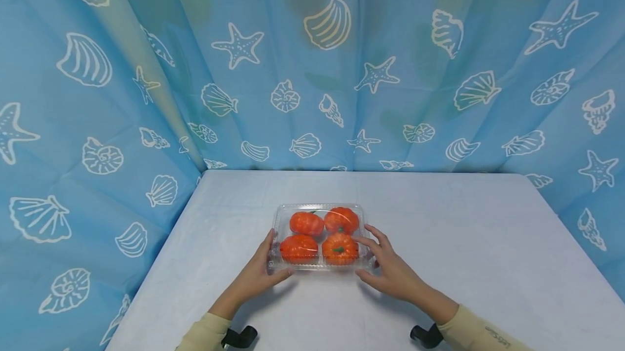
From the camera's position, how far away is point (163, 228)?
640 millimetres

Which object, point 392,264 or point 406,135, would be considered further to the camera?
point 406,135

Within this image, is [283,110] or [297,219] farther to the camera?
[283,110]

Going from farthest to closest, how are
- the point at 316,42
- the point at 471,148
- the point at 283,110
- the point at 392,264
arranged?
the point at 471,148 > the point at 283,110 > the point at 316,42 > the point at 392,264

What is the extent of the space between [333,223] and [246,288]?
0.763 feet

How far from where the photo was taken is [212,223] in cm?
65.8

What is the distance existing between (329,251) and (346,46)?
474 millimetres

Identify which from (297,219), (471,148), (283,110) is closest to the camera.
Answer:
(297,219)

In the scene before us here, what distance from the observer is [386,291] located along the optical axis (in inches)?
17.04

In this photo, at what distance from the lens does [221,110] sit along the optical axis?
622 millimetres

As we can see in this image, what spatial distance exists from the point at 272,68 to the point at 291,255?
0.458 metres

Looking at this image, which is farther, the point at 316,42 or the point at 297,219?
the point at 297,219

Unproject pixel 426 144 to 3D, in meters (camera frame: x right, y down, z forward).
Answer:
(0.313, -0.094, 0.680)

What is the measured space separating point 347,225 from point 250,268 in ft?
0.749

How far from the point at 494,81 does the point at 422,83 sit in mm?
155

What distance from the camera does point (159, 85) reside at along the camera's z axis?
0.624m

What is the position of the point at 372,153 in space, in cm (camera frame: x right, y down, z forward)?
(18.0, -7.3, 73.0)

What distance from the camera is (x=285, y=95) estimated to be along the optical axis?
602 mm

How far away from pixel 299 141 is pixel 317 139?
1.99 inches

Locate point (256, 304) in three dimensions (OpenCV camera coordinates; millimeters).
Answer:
(-118, 301, 506)

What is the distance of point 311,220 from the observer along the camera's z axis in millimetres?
559

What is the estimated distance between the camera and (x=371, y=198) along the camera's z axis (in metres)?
0.720

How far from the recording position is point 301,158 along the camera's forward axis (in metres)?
0.766
